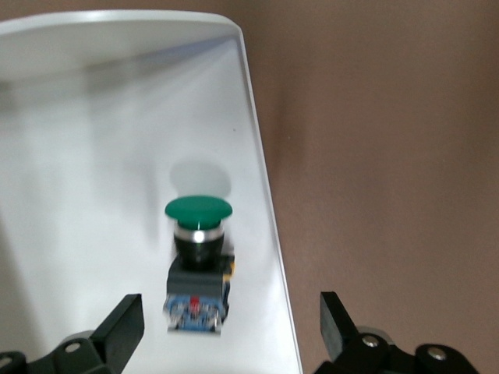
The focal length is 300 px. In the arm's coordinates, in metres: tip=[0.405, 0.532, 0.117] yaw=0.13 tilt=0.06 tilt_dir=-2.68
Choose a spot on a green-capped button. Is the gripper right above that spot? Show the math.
Green-capped button: pixel (198, 212)
Where the gripper would land: (237, 269)
Gap right in the image ≈ -0.022 m
Gap up in the image ≈ 0.042 m
Image right, in the arm's axes = (cos(yaw), sin(yaw)) = (cos(0.13), sin(0.13)) = (0.992, 0.130)
Image up, in the arm's axes = (-sin(yaw), cos(yaw)) = (-0.130, 0.992)
Move = gap right × image right + gap up × image up = -0.022 × (0.992, 0.130) + 0.042 × (-0.130, 0.992) = (-0.027, 0.039) m
Target = tip + move = (0.405, 0.532) + (-0.027, 0.039) = (0.378, 0.571) m
Distance to move = √((-0.027)² + 0.039²) = 0.047 m
Lined up (within 0.02 m)? 0.047 ≥ 0.02, so no
